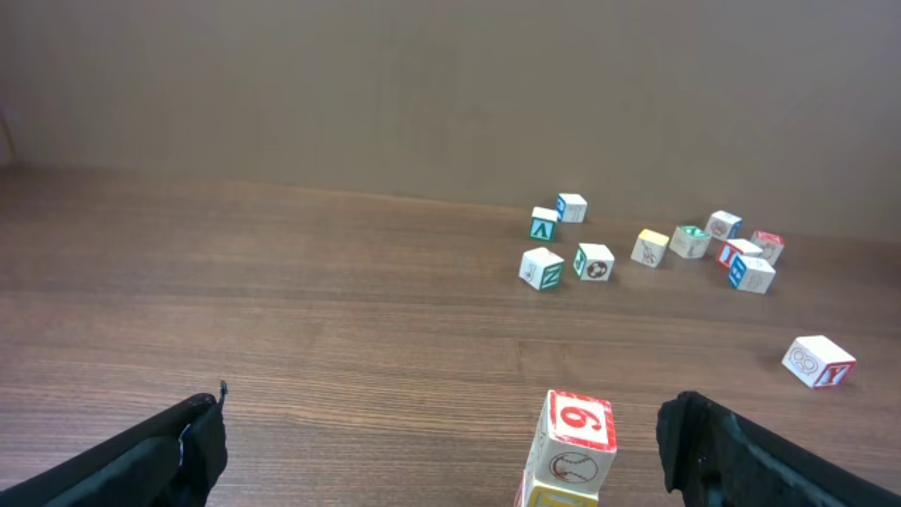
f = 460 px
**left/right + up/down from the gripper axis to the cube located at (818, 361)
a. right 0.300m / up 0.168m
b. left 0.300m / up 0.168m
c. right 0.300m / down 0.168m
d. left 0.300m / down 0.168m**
c.

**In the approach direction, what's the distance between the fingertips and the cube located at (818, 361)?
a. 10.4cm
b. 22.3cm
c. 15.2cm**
b.

